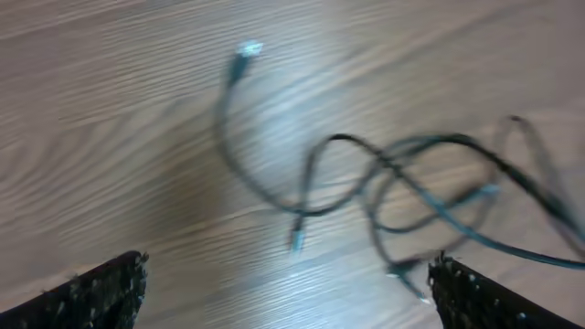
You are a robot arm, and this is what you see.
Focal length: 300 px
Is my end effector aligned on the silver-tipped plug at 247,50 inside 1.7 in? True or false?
False.
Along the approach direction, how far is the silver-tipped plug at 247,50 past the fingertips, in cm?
23.1 cm.
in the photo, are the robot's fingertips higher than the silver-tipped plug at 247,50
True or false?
False.
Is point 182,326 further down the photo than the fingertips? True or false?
True.
